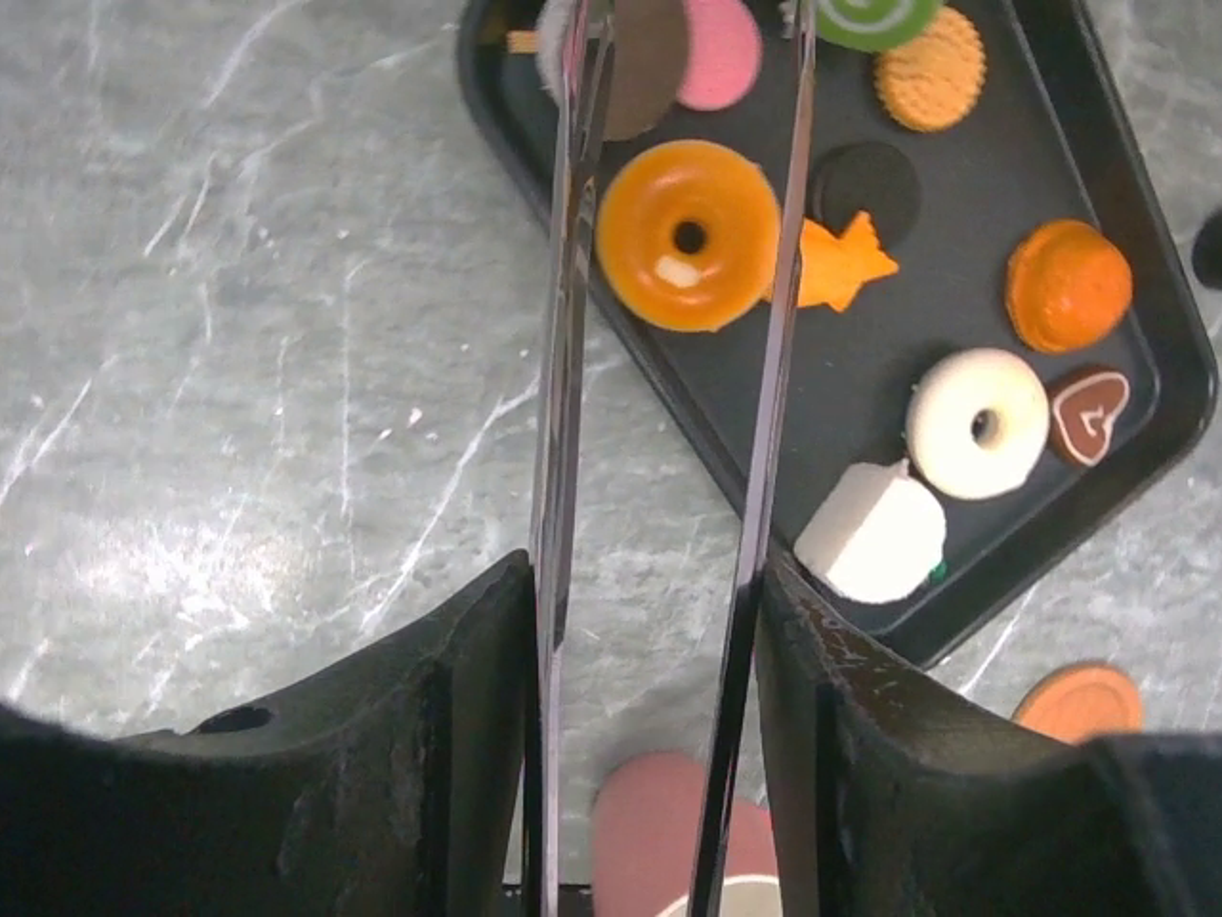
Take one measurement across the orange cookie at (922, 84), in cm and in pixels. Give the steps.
Actual span ≈ 4.9 cm
Edges: (888, 110), (980, 42)
Span in pixels = √((980 - 888)² + (110 - 42)²) = 114 px
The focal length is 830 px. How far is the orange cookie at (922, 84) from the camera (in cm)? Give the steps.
Depth = focal length · actual span / span in pixels = 830 · 4.9 / 114 = 35.7 cm
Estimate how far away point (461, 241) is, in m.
0.313
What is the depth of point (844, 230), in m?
0.338
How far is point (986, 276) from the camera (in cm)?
38.2
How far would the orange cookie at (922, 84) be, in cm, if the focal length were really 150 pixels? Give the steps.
Depth = focal length · actual span / span in pixels = 150 · 4.9 / 114 = 6.4 cm
